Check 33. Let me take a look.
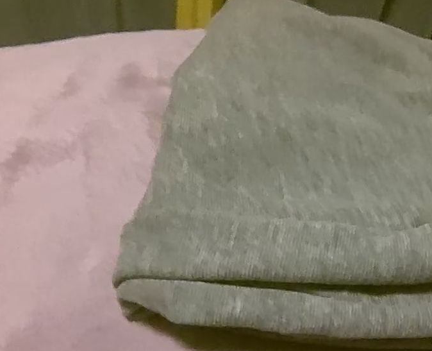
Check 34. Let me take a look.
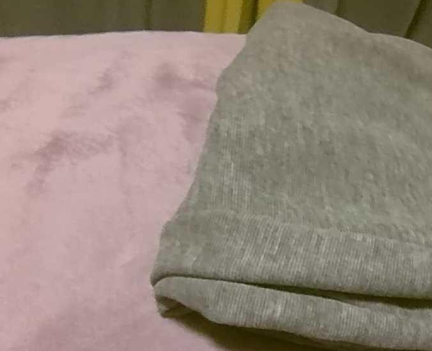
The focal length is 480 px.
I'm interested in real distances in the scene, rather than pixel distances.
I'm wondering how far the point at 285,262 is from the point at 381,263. ~1.6in.
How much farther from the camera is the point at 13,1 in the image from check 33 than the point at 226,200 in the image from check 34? 36.9in.
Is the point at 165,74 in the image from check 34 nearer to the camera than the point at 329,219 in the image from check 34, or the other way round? The point at 329,219 in the image from check 34.
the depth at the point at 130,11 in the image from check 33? ~46.8in.
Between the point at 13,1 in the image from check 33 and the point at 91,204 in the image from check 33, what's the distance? ~43.4in.
